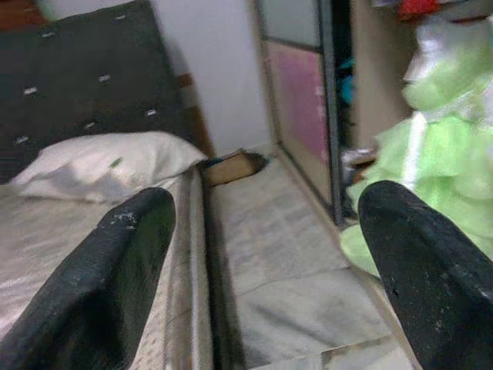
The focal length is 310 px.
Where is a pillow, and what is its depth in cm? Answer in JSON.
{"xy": [99, 166], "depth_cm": 94.3}
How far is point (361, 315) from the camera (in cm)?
89.9
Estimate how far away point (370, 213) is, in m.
0.096
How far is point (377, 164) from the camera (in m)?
0.759
